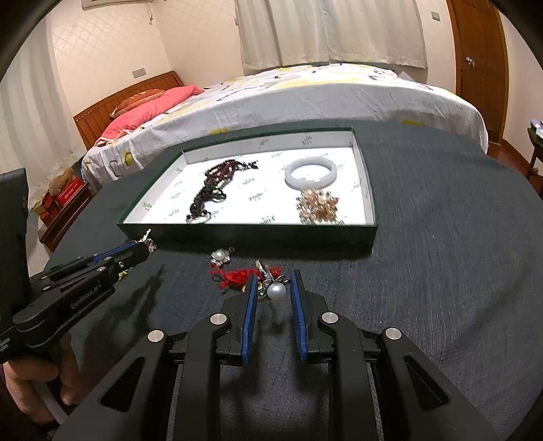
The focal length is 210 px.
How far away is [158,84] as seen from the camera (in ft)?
4.90

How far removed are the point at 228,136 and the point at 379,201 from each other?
46.2 centimetres

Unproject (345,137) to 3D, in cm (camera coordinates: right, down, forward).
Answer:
(11.1, -14.0, 28.9)

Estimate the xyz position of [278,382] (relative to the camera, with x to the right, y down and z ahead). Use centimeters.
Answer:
(0.3, 10.5, 11.3)

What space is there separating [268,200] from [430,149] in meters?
0.29

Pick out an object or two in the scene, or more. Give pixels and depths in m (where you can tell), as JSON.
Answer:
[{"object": "pearl ring", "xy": [275, 290]}, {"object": "white floor", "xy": [353, 209], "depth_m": 0.205}, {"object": "pearl flower brooch", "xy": [220, 256], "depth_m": 0.194}, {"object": "red-cord gold lock charm", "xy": [238, 276]}]

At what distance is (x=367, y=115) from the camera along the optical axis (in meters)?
0.44

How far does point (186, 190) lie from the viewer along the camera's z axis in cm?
31.3

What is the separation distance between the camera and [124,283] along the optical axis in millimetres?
203

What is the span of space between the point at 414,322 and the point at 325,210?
130 mm

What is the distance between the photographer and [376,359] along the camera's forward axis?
0.06m

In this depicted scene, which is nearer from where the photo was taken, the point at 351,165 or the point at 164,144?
the point at 351,165

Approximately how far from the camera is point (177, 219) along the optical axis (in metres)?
0.26

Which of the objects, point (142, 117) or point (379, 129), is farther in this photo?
point (142, 117)

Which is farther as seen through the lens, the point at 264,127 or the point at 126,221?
the point at 264,127

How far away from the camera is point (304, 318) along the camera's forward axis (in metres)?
0.08

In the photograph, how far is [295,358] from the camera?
0.12 meters

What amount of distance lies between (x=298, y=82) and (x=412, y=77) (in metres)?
1.58
